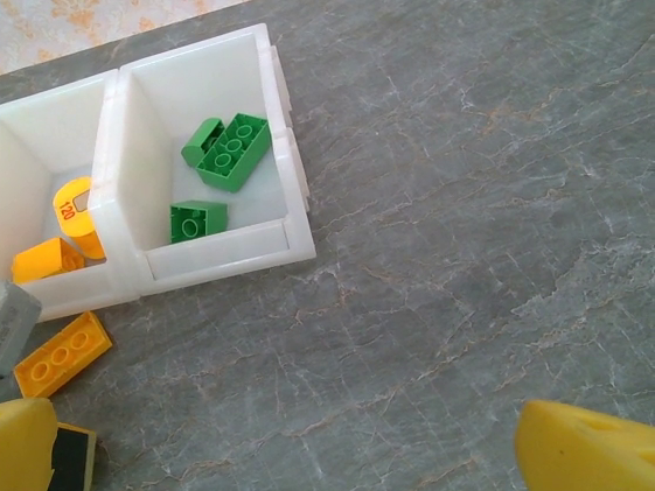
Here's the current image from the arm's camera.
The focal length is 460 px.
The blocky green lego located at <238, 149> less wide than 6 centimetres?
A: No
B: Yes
B
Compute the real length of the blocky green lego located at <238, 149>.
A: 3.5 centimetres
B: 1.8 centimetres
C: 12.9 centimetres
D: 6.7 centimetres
D
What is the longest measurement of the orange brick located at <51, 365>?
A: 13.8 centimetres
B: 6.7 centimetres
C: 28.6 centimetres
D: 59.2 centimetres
B
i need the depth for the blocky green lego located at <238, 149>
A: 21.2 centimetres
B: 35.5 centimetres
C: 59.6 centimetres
B
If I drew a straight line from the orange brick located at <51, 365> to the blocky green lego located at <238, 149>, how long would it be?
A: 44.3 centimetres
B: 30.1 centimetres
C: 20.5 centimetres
C
